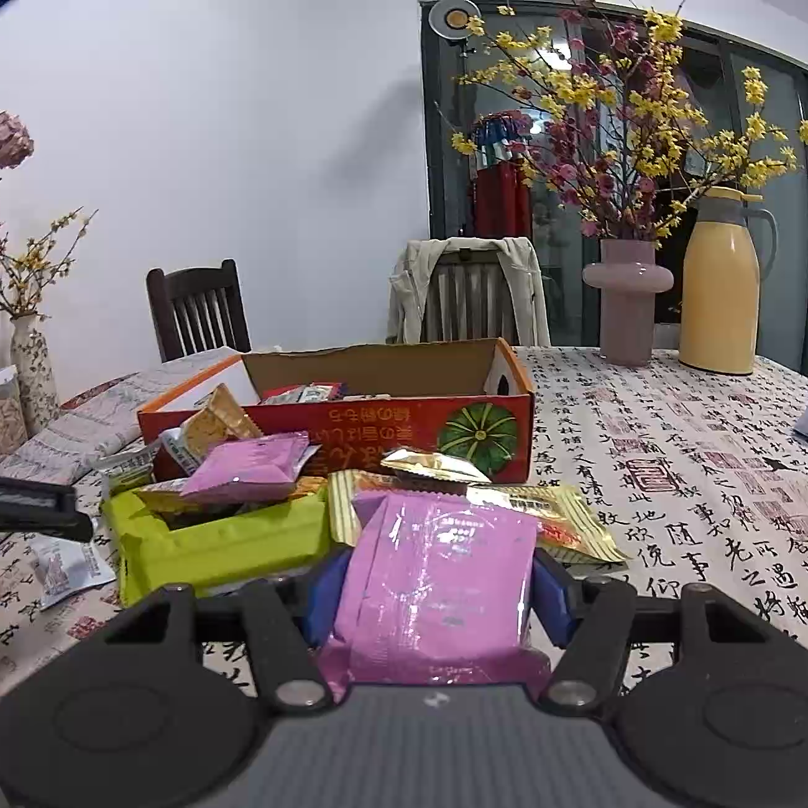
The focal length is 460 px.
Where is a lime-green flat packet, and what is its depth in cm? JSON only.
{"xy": [219, 547], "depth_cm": 23.1}
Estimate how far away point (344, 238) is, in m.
1.89
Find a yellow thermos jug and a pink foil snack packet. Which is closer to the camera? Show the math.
Yellow thermos jug: pixel (720, 286), depth ≈ 59.7 cm
Pink foil snack packet: pixel (437, 579), depth ≈ 11.3 cm
Depths: 11.3 < 59.7
Answer: pink foil snack packet
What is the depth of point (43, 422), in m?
0.51
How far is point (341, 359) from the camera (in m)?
0.53
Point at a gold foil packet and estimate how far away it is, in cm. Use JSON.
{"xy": [566, 523], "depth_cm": 27.9}
